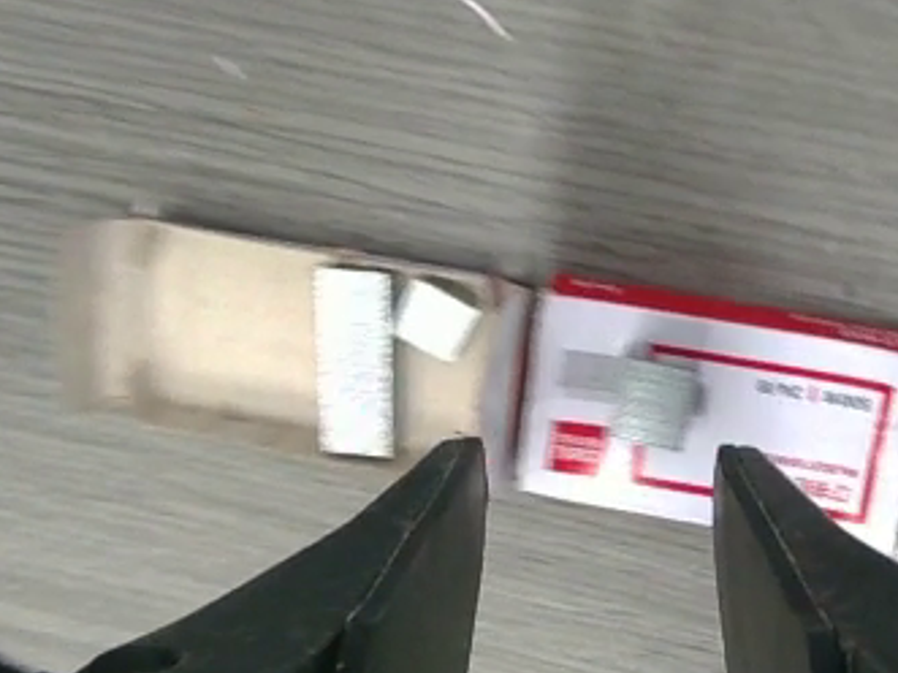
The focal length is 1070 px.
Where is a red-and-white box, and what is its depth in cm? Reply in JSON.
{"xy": [828, 394], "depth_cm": 18.3}
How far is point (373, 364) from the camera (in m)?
0.198
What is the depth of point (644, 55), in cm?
18.3
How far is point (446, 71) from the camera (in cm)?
18.9
